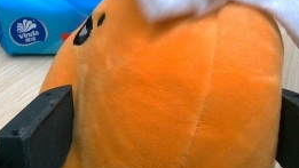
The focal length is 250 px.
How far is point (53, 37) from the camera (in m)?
0.24
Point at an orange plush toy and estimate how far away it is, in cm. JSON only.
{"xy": [172, 118], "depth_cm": 6.7}
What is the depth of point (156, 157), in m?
0.07
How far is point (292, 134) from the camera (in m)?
0.08
